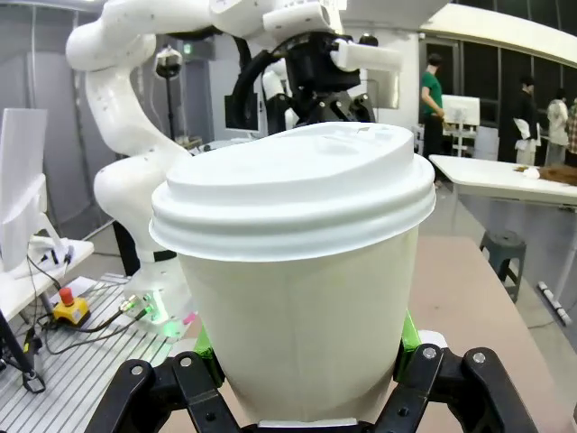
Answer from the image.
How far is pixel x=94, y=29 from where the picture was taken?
48.9 centimetres, roughly.
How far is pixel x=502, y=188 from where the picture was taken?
133.4 centimetres, roughly.
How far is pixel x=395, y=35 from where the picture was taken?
503.5 centimetres, roughly.
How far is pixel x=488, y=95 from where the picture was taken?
493.5 centimetres, roughly.
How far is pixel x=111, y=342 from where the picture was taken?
67.1 centimetres, roughly.
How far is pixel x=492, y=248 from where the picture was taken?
182.3 centimetres, roughly.
